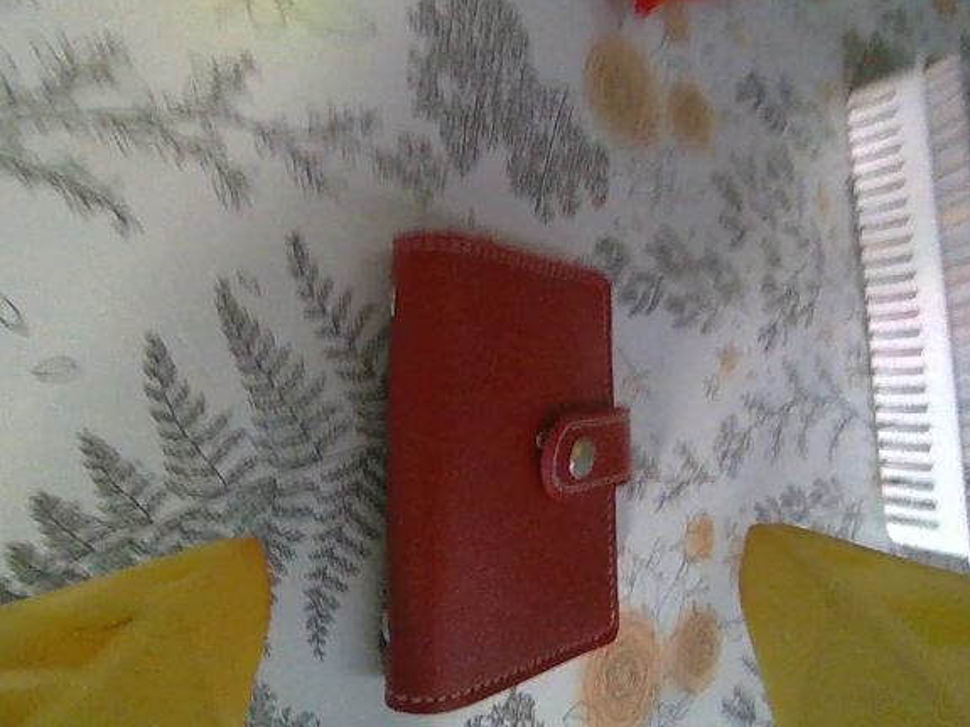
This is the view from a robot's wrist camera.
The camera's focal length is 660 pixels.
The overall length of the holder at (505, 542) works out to 0.10 metres.
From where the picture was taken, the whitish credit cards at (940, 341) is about 0.32 metres away.
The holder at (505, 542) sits 0.15 metres from the camera.
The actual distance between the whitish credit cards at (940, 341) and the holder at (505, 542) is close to 0.28 metres.
